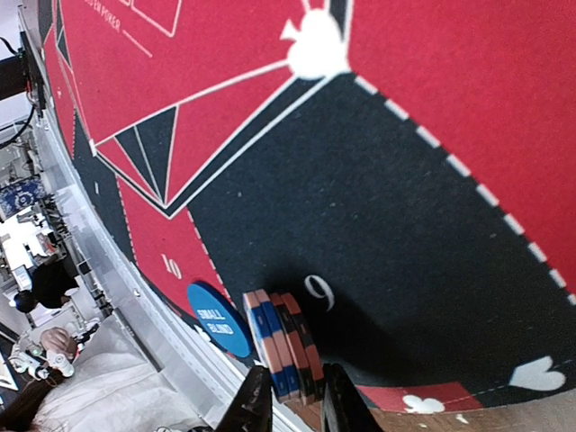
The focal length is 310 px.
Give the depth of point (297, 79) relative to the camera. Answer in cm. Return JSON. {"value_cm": 6.3}
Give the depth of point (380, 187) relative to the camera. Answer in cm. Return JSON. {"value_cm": 6.2}
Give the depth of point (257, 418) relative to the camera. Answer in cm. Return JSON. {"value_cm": 6.3}
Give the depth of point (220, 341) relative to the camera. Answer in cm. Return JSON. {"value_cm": 16.3}
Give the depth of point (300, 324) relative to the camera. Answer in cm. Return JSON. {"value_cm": 8.5}
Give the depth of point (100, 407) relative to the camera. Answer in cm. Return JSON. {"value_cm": 61.7}
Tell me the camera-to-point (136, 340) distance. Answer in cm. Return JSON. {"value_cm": 54.1}
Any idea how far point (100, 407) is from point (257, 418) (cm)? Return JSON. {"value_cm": 90.7}
